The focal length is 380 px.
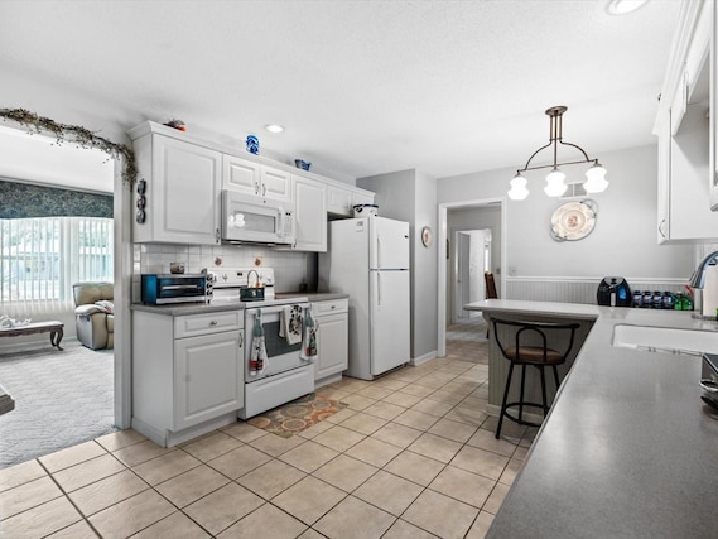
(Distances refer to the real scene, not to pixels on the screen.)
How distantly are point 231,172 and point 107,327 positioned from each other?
3.64 metres

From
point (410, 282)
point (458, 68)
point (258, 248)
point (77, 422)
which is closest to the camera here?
point (458, 68)

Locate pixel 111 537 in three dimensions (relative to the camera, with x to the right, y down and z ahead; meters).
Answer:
(-1.12, 1.21, 1.70)

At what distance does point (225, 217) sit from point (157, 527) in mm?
2096

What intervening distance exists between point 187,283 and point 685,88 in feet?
10.0

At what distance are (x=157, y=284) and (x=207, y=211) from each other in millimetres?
681

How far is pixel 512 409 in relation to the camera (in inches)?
118

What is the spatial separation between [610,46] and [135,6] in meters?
2.46

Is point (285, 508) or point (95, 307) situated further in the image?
point (95, 307)

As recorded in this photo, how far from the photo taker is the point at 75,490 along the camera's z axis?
205 centimetres

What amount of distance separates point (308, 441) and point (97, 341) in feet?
13.9

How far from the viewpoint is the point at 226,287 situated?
345 cm

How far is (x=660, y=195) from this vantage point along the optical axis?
211 cm

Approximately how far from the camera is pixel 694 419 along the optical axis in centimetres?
77

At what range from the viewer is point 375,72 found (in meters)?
2.36

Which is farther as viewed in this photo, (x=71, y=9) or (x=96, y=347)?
(x=96, y=347)

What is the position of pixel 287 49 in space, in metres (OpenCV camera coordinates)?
(-0.41, -1.24, 2.13)

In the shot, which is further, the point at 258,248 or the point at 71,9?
the point at 258,248

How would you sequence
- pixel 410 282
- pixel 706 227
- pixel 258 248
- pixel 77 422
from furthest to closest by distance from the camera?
pixel 410 282 > pixel 258 248 > pixel 77 422 > pixel 706 227

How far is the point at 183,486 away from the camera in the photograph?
2.07 m

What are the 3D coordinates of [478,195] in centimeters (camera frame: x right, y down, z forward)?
(152, -95, 480)

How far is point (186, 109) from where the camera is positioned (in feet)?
9.46

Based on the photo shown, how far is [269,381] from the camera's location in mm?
3096
